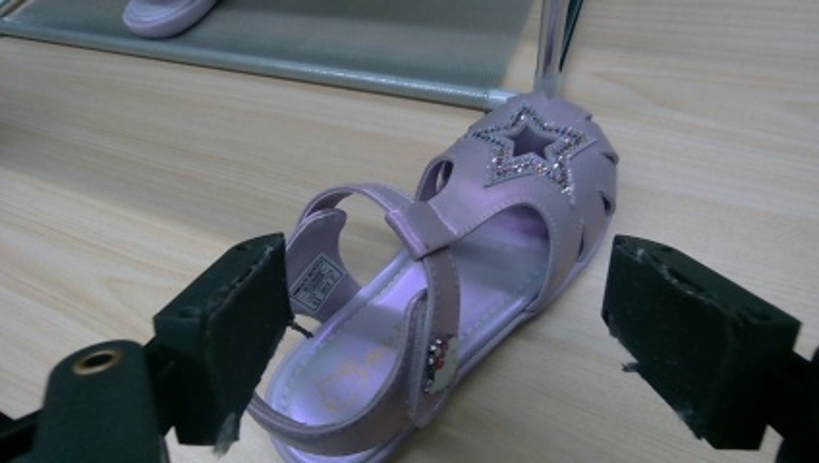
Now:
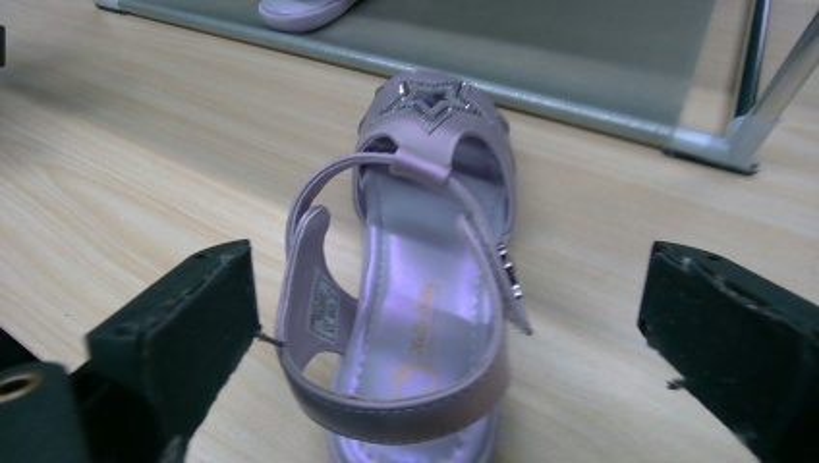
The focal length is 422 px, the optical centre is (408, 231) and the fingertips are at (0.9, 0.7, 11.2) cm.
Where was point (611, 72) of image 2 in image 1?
[447, 39]
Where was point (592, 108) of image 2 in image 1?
[420, 81]
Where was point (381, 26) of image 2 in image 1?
[245, 19]
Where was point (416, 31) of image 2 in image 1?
[277, 21]
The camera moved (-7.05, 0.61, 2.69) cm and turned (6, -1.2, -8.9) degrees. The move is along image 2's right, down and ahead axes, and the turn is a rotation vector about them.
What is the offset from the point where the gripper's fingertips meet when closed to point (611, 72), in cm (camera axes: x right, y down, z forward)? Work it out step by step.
Match in image 1: (447, 39)
Lens distortion: small
With the camera's turn undone = (447, 39) rotated by (-6, 1.2, 8.9) degrees = (479, 98)
Disparity in x = 479 - 611 = -132 px
Pixels from centre = 479 - 408 = 71 px
Depth = (focal length * move right - pixels from centre * move ahead) / disparity = (422 * (-7.05) - 71 * 2.69) / (-132) = (-2975.1 - 190.99) / (-132) = -3166.09 / (-132) = 24.0 cm
Right of the camera = (x - centre x) * depth / focal length = (611 - 408) * 24.0 / 422 = 11.5 cm
Down from the camera = (y - centre y) * depth / focal length = (72 - 231) * 24.0 / 422 = -9.0 cm
Offset = (right, down, depth) - fingertips = (11.5, -9.0, 24.0) - (0.9, 0.7, 11.2) = (10.6, -9.7, 12.8) cm
Would the fingertips close on that exact spot? no
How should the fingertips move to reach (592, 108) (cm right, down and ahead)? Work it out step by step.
Match in image 1: (420, 81)
Lens distortion: small
With the camera's turn undone = (420, 81) rotated by (-6, 1.2, 8.9) degrees = (447, 133)
Disparity in x = 447 - 592 = -145 px
Pixels from centre = 447 - 408 = 39 px
Depth = (focal length * move right - pixels from centre * move ahead) / disparity = (422 * (-7.05) - 39 * 2.69) / (-145) = (-2975.1 - 104.91) / (-145) = -3080.01 / (-145) = 21.2 cm
Right of the camera = (x - centre x) * depth / focal length = (592 - 408) * 21.2 / 422 = 9.2 cm
Down from the camera = (y - centre y) * depth / focal length = (108 - 231) * 21.2 / 422 = -6.2 cm
Offset = (right, down, depth) - fingertips = (9.2, -6.2, 21.2) - (0.9, 0.7, 11.2) = (8.3, -6.9, 10.0) cm
Would the fingertips close on that exact spot? no
